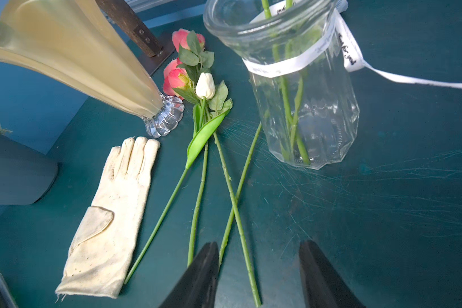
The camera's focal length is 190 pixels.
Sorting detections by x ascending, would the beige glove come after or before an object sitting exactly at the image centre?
Before.
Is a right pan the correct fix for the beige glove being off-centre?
No.
